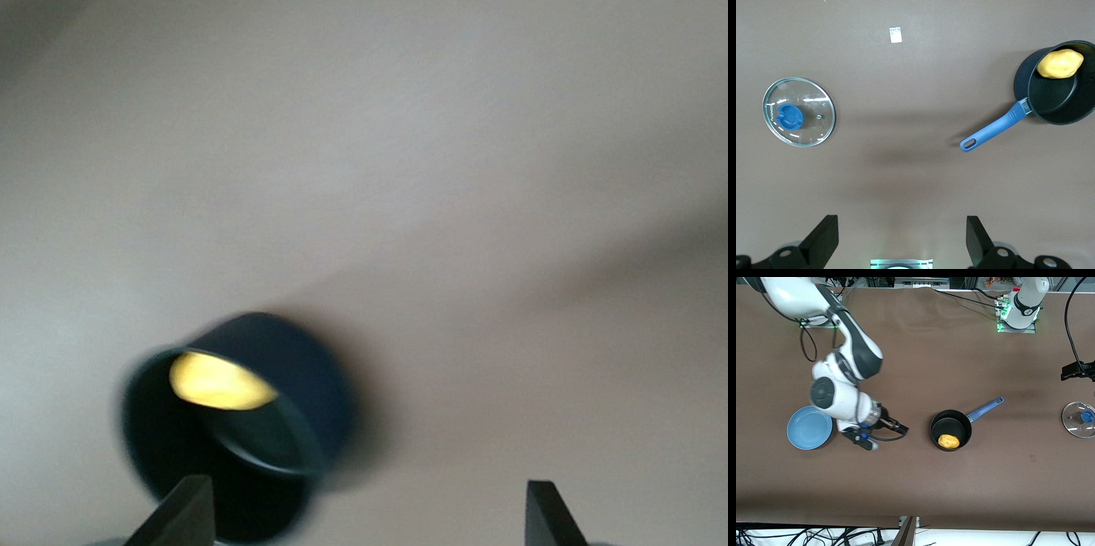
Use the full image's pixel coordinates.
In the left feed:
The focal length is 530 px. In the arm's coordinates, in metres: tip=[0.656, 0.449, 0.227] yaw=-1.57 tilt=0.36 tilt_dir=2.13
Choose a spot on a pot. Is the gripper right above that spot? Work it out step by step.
Pot: pixel (311, 392)
Going straight down, the gripper lands at: (489, 291)
Gap right in the picture ~ -0.116 m
Gap up in the picture ~ -0.072 m
Picture right, in the arm's axes = (cos(yaw), sin(yaw)) = (cos(-1.57), sin(-1.57)) = (0.001, -1.000)
Picture up, in the arm's axes = (-sin(yaw), cos(yaw)) = (1.000, 0.001)
Move = gap right * picture right + gap up * picture up = -0.116 * (0.001, -1.000) + (-0.072) * (1.000, 0.001) = (-0.072, 0.116) m
New position = tip + move = (0.656, 0.449) + (-0.072, 0.116) = (0.584, 0.565) m
Distance to move = sqrt((-0.072)**2 + 0.116**2) = 0.137 m
Lined up (within 0.02 m)? 0.137 >= 0.02, so no
